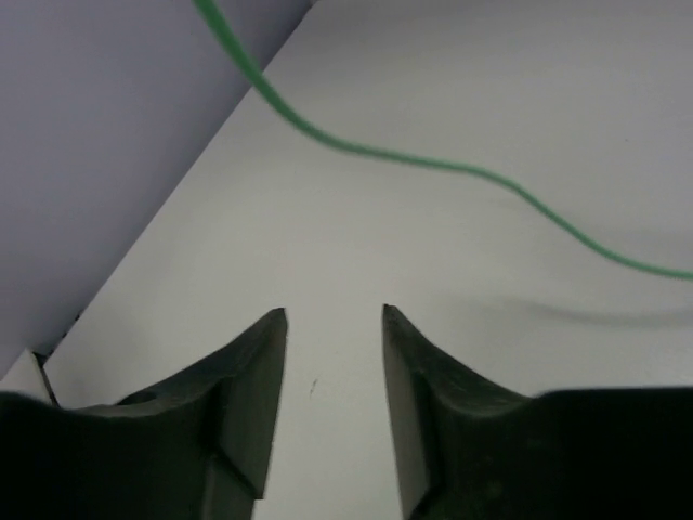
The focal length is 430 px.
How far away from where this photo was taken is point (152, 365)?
1.417 feet

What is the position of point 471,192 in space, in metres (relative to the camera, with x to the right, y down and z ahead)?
(0.092, -0.053, 0.319)

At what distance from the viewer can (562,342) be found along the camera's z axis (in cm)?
22.9

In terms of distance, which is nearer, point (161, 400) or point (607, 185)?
point (161, 400)

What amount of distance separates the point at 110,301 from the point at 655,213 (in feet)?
1.917

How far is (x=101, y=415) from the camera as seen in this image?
4.2 cm

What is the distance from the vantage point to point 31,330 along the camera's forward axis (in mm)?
618

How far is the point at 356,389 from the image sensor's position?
286mm

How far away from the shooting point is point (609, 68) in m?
0.307

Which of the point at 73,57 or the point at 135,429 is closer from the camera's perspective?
the point at 135,429

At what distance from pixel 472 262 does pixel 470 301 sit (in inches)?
1.14

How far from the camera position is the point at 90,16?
0.574m

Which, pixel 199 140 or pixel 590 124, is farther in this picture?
pixel 199 140

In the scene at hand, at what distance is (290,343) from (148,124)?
493 millimetres

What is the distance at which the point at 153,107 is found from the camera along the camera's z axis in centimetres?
65.1

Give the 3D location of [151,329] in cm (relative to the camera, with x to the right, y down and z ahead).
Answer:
(-21.6, 7.3, 46.6)

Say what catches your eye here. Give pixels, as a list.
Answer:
- cable (433,163)

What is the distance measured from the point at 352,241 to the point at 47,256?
19.72 inches
